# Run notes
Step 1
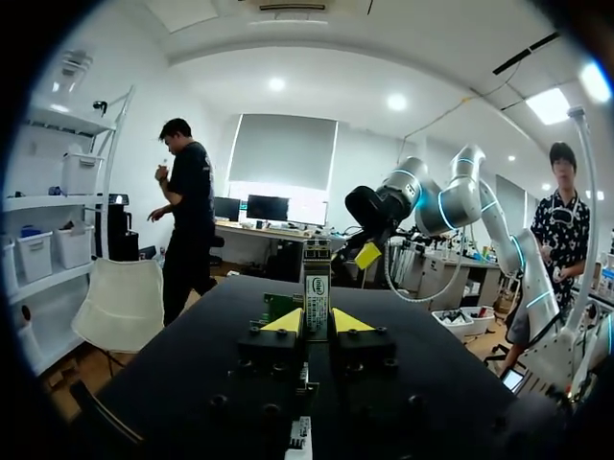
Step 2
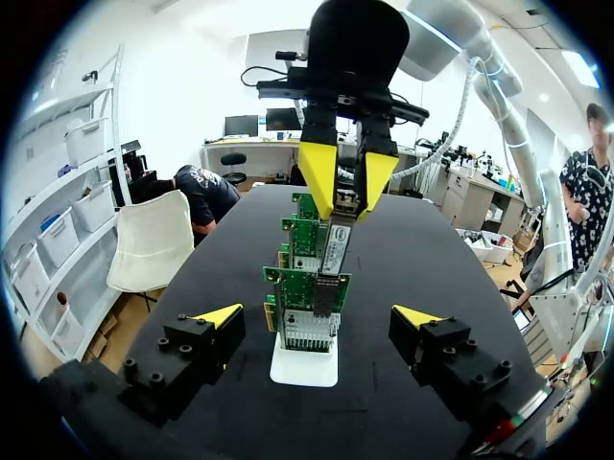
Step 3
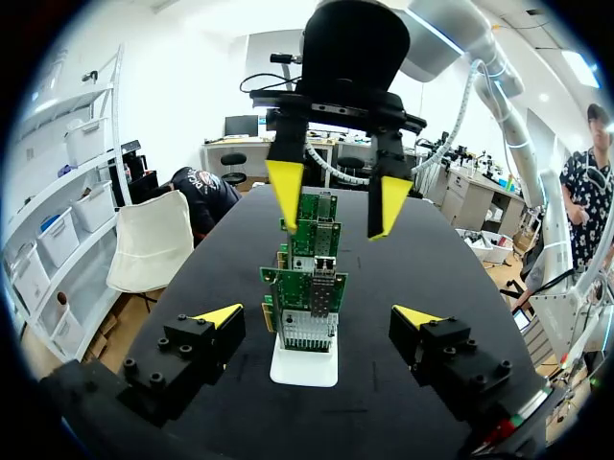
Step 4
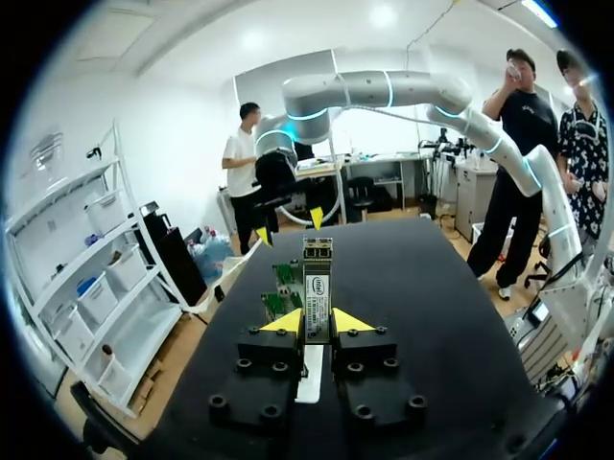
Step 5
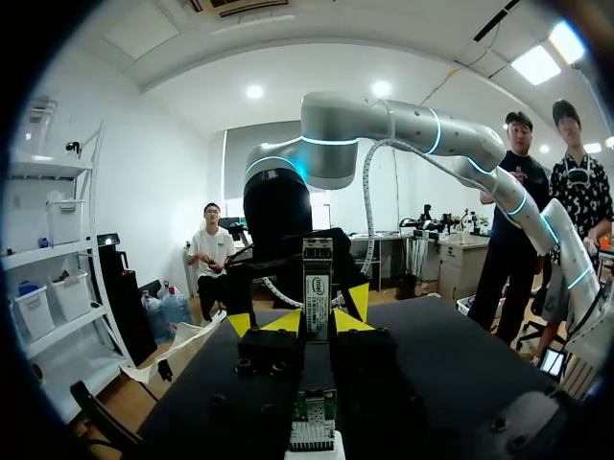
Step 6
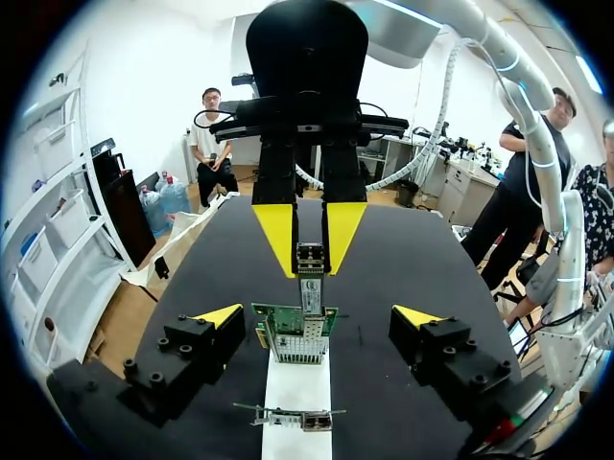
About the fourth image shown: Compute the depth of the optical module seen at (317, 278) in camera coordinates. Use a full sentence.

The optical module seen at (317, 278) sits 10.5 centimeters from the camera.

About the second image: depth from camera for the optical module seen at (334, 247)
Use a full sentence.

From the look of it, the optical module seen at (334, 247) is 12.3 centimeters from the camera.

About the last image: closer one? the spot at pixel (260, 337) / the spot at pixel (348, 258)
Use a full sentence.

When the spot at pixel (260, 337) and the spot at pixel (348, 258) are compared by distance to the camera, the closer is the spot at pixel (260, 337).

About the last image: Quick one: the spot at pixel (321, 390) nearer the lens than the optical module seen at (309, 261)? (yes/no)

No

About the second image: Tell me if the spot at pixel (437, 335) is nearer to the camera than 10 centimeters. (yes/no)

Yes

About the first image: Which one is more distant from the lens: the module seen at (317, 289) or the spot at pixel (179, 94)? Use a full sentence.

Checking the module seen at (317, 289) against the spot at pixel (179, 94), the farther from the camera turns out to be the spot at pixel (179, 94).

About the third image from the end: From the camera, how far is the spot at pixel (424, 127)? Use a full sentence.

Measured from the camera, the spot at pixel (424, 127) is 233.3 centimeters away.

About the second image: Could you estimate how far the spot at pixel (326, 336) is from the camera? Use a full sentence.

The z-distance from the camera to the spot at pixel (326, 336) is 17.6 centimeters.

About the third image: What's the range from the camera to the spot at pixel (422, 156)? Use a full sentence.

The photo places the spot at pixel (422, 156) at a depth of 216.0 centimeters.

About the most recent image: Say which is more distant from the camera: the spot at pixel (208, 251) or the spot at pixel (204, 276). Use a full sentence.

As for the spot at pixel (208, 251) and the spot at pixel (204, 276), the farther away is the spot at pixel (208, 251).

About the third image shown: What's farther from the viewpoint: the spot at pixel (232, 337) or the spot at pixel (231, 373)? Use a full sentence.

Comparing the spot at pixel (232, 337) with the spot at pixel (231, 373), the object at greater depth is the spot at pixel (231, 373).

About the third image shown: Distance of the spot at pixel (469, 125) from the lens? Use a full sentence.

The camera is separated from the spot at pixel (469, 125) by 208.1 centimeters.

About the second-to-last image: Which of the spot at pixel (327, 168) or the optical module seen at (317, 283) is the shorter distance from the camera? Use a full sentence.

Comparing how far the spot at pixel (327, 168) and the optical module seen at (317, 283) are from the camera, the nearer is the optical module seen at (317, 283).

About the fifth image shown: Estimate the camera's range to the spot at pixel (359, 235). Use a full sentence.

Relative to the camera, the spot at pixel (359, 235) sits at a depth of 264.5 centimeters.

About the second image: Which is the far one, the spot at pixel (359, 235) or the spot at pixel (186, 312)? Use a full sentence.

Between the spot at pixel (359, 235) and the spot at pixel (186, 312), the object deeper in the scene is the spot at pixel (359, 235).

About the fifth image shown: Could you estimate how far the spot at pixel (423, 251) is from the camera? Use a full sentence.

The distance from the camera to the spot at pixel (423, 251) is 218.7 centimeters.

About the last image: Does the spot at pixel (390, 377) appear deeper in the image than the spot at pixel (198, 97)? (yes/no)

No

